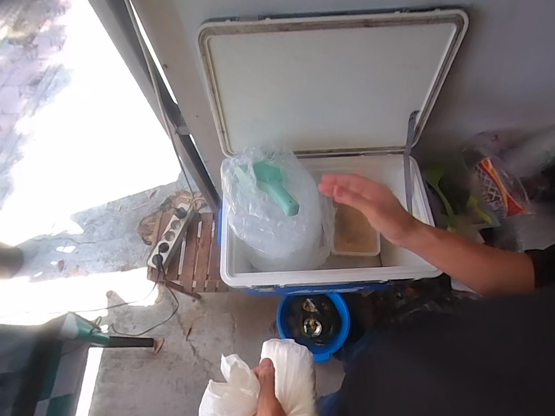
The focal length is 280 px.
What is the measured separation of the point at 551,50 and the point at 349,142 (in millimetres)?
482

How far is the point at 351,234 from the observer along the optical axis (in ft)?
2.492

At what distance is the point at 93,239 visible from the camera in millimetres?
1532

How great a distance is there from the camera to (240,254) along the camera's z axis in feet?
2.396

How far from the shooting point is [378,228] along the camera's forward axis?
1.359ft

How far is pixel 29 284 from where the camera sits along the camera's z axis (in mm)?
1349

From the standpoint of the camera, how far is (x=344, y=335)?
118.1 centimetres

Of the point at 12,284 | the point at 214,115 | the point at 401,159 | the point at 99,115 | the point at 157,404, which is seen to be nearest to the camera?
the point at 214,115

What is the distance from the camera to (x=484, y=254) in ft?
1.295

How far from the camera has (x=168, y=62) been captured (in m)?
0.579

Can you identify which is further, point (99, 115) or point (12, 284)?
point (99, 115)

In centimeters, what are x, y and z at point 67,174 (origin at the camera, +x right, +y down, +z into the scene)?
(-124.8, -19.7, 168.7)

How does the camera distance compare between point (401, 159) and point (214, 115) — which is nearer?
point (214, 115)

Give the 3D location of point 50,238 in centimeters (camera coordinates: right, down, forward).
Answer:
(-122.3, 16.2, 152.7)

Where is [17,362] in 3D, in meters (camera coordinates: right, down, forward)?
(-0.638, 0.379, 0.697)

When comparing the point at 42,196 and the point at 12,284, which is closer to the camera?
the point at 12,284

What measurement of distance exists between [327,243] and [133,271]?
116.6 centimetres

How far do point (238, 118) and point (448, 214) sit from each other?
670 millimetres

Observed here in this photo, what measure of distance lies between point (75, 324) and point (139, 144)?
1079 millimetres

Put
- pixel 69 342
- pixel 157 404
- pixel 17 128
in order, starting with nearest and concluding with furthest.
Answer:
1. pixel 69 342
2. pixel 157 404
3. pixel 17 128

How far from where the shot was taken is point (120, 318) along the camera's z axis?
1347 mm

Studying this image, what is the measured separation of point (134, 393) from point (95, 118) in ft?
4.831

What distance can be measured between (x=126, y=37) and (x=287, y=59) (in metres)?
0.306
